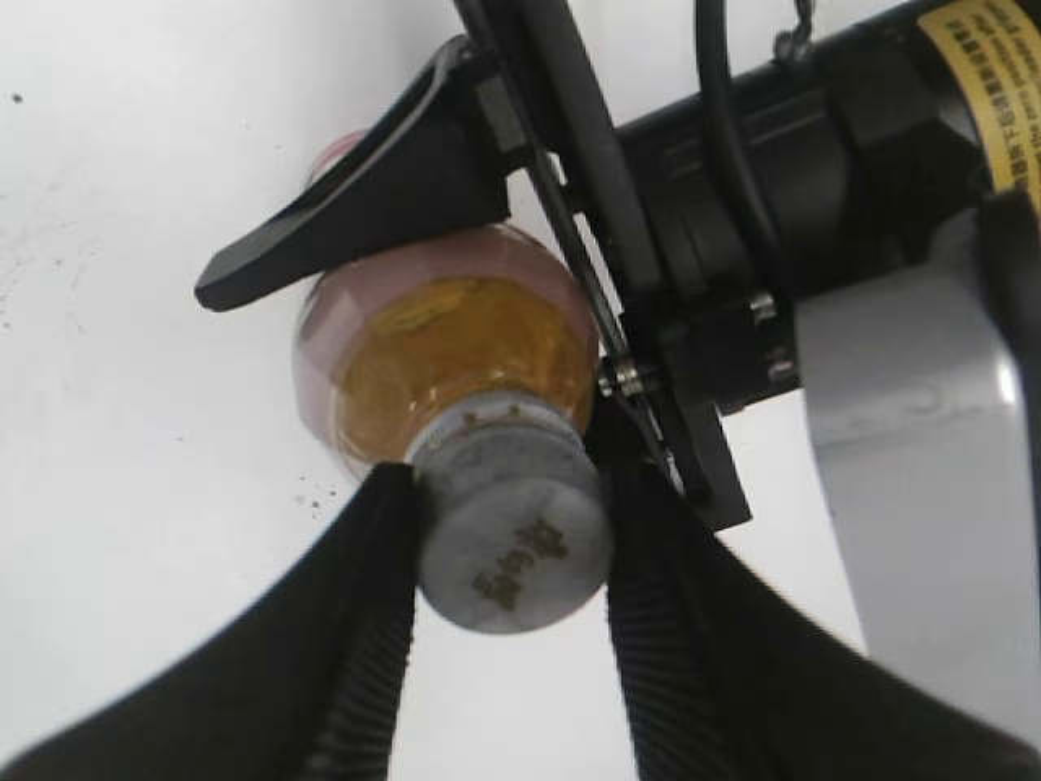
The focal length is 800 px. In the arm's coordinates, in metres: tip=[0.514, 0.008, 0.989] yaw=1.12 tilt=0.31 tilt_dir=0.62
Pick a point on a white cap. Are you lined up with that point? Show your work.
White cap: pixel (518, 545)
Spot straight below the gripper: (516, 528)
Offset right in the image: about -0.001 m
Offset up in the image: about 0.005 m (as if seen from straight overhead; perspective puts the point's pixel below the landing spot)
Image right, in the arm's axes = (cos(yaw), sin(yaw)) = (cos(1.12), sin(1.12)) = (0.436, 0.900)
Image up, in the arm's axes = (-sin(yaw), cos(yaw)) = (-0.900, 0.436)
Move = offset right * image right + offset up * image up = -0.001 * (0.436, 0.900) + 0.005 * (-0.900, 0.436) = (-0.005, 0.001) m
New position = tip + move = (0.514, 0.008) + (-0.005, 0.001) = (0.509, 0.009) m
Length of the move = sqrt((-0.005)^2 + 0.001^2) = 0.005 m
Lined up (within 0.02 m)? 0.005 < 0.02, so yes
